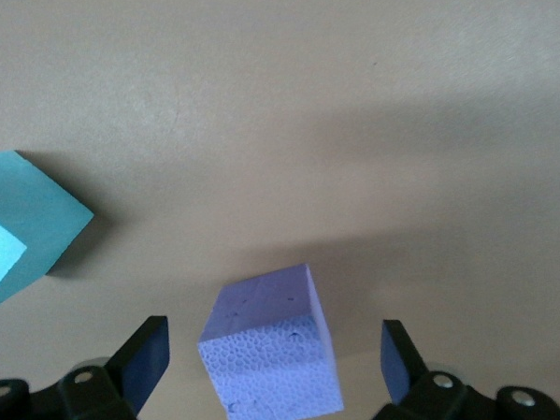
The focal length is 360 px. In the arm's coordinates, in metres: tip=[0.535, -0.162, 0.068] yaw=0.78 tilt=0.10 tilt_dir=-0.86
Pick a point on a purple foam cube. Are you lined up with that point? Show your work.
Purple foam cube: pixel (272, 345)
Where the gripper would land: (278, 310)
Error right in the picture ≈ -0.003 m
Error up in the picture ≈ -0.014 m
Picture right, in the arm's axes = (cos(yaw), sin(yaw)) = (cos(0.78), sin(0.78)) = (0.711, 0.703)
Picture up, in the arm's axes = (-sin(yaw), cos(yaw)) = (-0.703, 0.711)
Move = error right × picture right + error up × picture up = -0.003 × (0.711, 0.703) + (-0.014) × (-0.703, 0.711) = (0.008, -0.012) m
New position = tip + move = (0.535, -0.162) + (0.008, -0.012) = (0.543, -0.174) m
Distance to move = √(0.008² + (-0.012)²) = 0.014 m
Lined up (within 0.02 m)? 0.014 < 0.02, so yes
